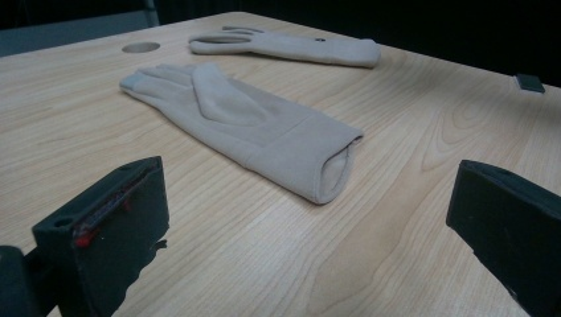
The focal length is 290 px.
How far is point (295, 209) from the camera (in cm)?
17.1
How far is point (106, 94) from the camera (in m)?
0.284
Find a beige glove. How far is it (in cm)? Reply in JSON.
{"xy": [347, 52], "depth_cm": 35.8}
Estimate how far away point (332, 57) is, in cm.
34.6
